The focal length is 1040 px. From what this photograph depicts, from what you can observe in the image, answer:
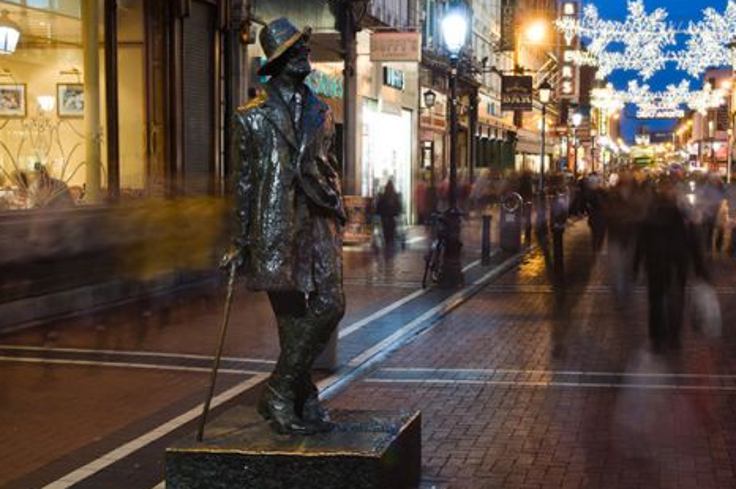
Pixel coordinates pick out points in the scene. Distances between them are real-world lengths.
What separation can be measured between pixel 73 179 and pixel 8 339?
3839 millimetres

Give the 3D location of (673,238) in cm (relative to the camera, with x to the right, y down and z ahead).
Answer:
(327, -6, 1101)

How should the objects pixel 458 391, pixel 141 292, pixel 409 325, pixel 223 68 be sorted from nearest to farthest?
pixel 458 391 < pixel 409 325 < pixel 141 292 < pixel 223 68

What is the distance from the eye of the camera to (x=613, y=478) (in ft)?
19.7

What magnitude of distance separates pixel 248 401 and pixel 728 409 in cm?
366

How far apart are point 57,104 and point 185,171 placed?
3.22 metres

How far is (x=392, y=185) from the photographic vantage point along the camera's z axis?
21095mm

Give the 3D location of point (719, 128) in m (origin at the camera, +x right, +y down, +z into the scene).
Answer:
(26.04, -8.60, 76.10)

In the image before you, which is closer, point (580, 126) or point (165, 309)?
point (165, 309)

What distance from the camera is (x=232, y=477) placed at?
5255mm

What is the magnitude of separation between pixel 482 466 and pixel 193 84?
12.1m

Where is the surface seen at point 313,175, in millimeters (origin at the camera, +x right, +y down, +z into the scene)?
(-281, -356, 5409)

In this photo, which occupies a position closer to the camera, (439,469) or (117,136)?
(439,469)

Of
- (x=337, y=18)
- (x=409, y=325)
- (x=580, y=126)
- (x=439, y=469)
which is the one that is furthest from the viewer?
(x=580, y=126)

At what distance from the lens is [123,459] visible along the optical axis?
6491 millimetres

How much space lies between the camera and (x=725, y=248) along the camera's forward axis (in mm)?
23961

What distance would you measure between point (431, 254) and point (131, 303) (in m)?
4.61

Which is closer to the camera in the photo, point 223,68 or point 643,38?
point 223,68

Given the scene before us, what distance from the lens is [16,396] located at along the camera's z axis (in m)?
8.27

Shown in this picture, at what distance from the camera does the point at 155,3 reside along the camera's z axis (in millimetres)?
16103

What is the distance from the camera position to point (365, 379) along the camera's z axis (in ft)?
29.8

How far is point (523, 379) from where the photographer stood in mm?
8987

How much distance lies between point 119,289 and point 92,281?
53 cm
